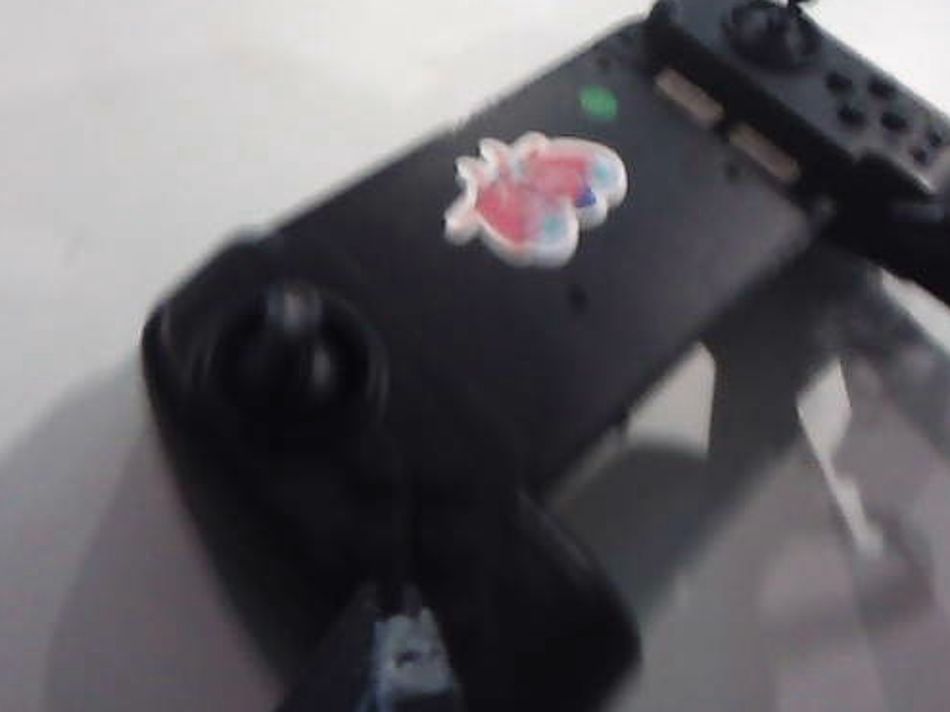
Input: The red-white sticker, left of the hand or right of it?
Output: Easy: right.
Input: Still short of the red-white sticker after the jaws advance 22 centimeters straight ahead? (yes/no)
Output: no
